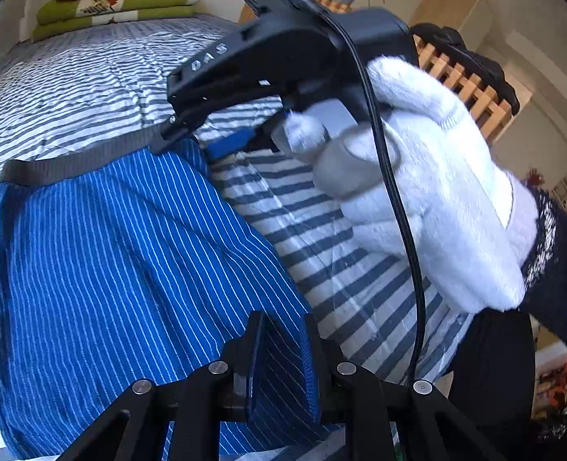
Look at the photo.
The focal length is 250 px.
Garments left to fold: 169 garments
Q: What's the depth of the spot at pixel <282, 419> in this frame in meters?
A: 0.100m
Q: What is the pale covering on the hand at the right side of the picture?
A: A light grey glove
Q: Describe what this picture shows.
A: A gloved hand and a black gripper are near a blue pinstriped piece of fabric with a grey band, lying on a striped bed cover.
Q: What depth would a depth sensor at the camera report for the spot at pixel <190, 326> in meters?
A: 0.124m
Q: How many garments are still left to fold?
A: There are 169 garments left to fold.
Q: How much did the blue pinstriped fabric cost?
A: Can't tell from the photo
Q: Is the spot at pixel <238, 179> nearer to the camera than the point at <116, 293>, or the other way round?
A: The point at <116, 293>
